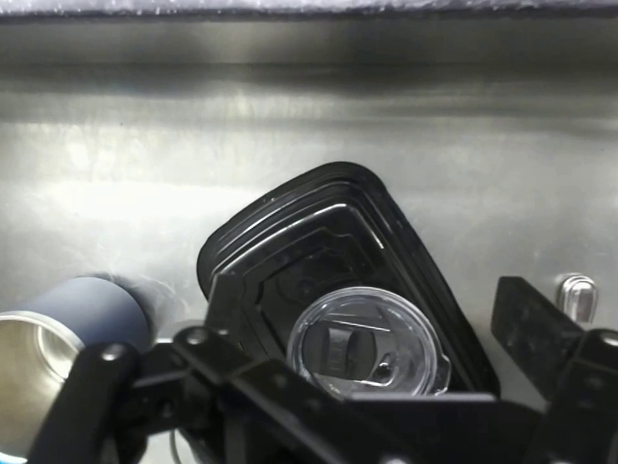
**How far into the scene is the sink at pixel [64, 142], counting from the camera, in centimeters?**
Roughly 33.7cm.

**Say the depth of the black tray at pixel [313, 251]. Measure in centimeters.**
Roughly 29.5cm.

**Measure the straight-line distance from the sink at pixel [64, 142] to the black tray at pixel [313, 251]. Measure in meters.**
Roughly 0.202m.

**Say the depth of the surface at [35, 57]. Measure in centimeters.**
Roughly 28.3cm.

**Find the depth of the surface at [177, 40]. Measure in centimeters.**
Roughly 22.8cm.

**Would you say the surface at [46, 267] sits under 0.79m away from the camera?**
Yes.

